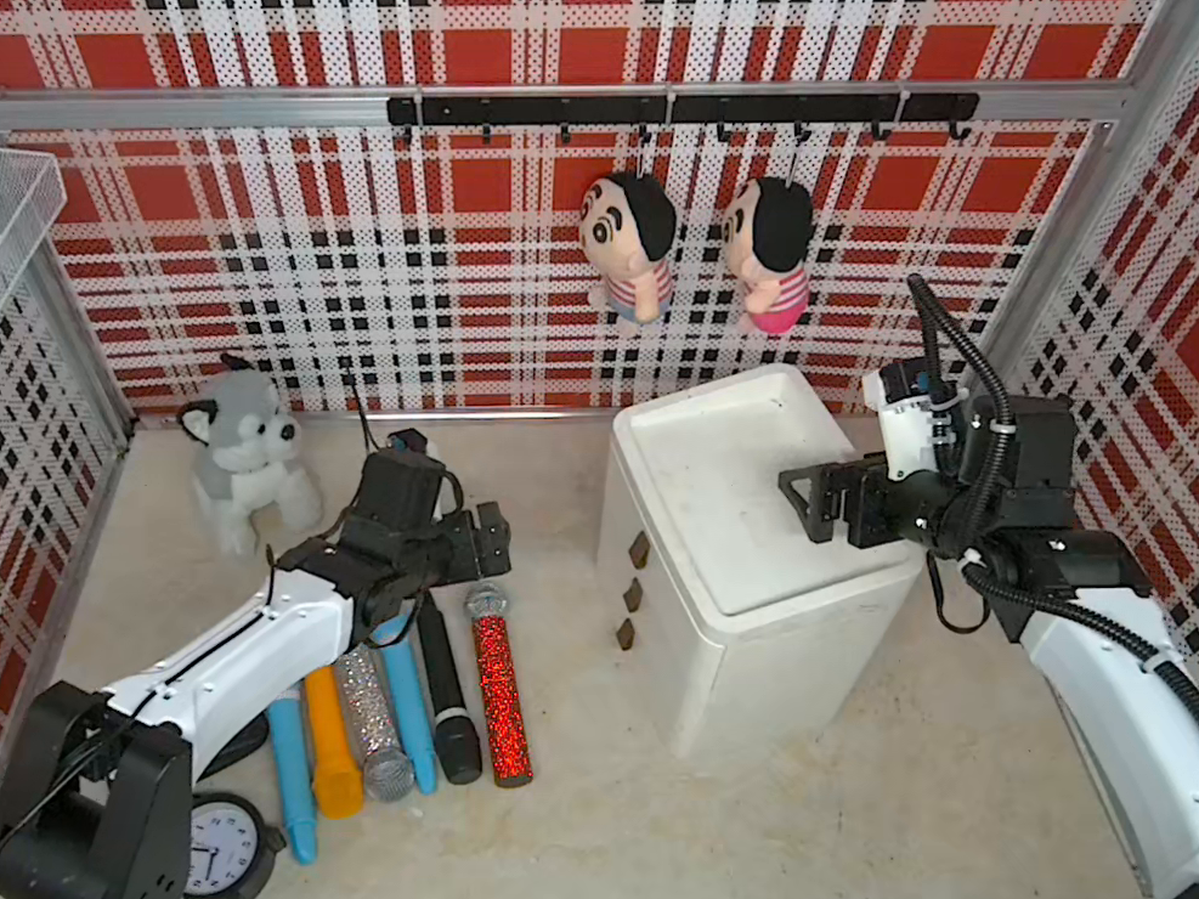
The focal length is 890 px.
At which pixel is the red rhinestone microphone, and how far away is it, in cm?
(503, 713), 92.5 cm
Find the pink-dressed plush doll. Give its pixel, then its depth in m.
(768, 221), 0.955 m
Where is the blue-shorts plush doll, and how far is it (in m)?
(628, 224), 0.928 m
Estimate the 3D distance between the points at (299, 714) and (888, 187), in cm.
88.8
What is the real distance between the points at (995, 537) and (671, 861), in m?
0.455
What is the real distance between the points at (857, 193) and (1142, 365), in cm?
35.1
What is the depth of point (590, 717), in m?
0.954
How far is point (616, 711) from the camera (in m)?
0.958
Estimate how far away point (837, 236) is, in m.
1.071
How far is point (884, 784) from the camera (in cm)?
90.7
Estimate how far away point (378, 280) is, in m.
1.117
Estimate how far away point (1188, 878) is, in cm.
43.2
